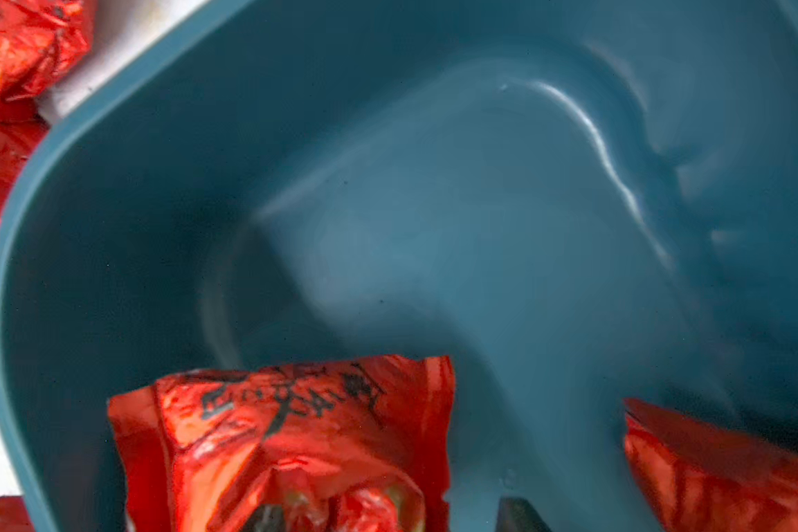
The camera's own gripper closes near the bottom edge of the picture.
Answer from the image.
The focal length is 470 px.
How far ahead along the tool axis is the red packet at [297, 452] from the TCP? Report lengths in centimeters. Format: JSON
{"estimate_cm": 1.3}
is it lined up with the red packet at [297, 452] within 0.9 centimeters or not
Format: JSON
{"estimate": false}
